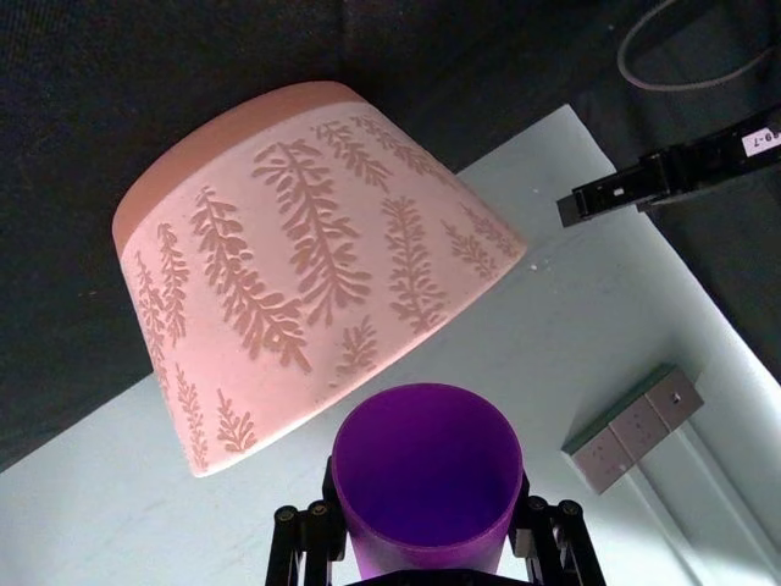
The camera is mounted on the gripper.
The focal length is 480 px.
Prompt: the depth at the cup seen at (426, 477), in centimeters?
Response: 16.6 centimeters

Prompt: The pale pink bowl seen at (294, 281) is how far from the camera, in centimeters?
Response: 11.1 centimeters

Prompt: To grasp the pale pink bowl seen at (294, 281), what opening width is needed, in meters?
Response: 0.098 meters

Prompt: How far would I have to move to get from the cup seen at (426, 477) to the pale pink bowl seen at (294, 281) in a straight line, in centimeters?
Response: 9.3 centimeters

